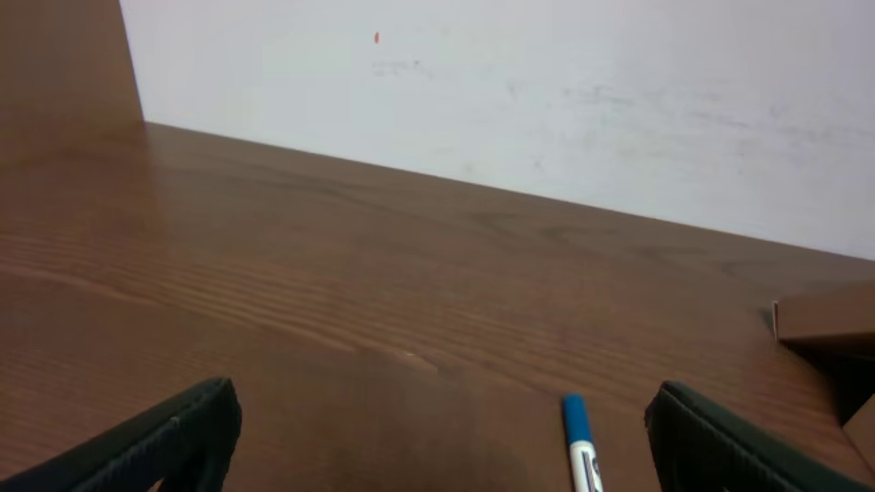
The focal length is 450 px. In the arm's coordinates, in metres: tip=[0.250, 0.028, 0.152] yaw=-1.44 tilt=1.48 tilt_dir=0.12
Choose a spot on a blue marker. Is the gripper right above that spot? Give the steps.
Blue marker: at (584, 465)
Spot straight below the gripper: below the picture
Error right in the picture ≈ 0.105 m
Error up in the picture ≈ 0.090 m
Picture right, in the arm's axes = (cos(yaw), sin(yaw)) = (cos(-1.44), sin(-1.44)) = (0.130, -0.991)
Picture up, in the arm's axes = (-sin(yaw), cos(yaw)) = (0.991, 0.130)
Move = error right × picture right + error up × picture up = 0.105 × (0.130, -0.991) + 0.090 × (0.991, 0.130) = (0.103, -0.092) m
Target = tip + move = (0.250, 0.028) + (0.103, -0.092) = (0.353, -0.064) m
Distance to move = √(0.103² + (-0.092)²) = 0.138 m
Lined up (within 0.02 m)? 0.138 ≥ 0.02, so no
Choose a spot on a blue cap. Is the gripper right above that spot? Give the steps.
Blue cap: at (579, 432)
Spot straight below the gripper: below the picture
Error right in the picture ≈ 0.108 m
Error up in the picture ≈ 0.113 m
Picture right, in the arm's axes = (cos(yaw), sin(yaw)) = (cos(-1.44), sin(-1.44)) = (0.130, -0.991)
Picture up, in the arm's axes = (-sin(yaw), cos(yaw)) = (0.991, 0.130)
Move = error right × picture right + error up × picture up = 0.108 × (0.130, -0.991) + 0.113 × (0.991, 0.130) = (0.126, -0.092) m
Target = tip + move = (0.250, 0.028) + (0.126, -0.092) = (0.376, -0.064) m
Distance to move = √(0.126² + (-0.092)²) = 0.156 m
Lined up (within 0.02 m)? 0.156 ≥ 0.02, so no
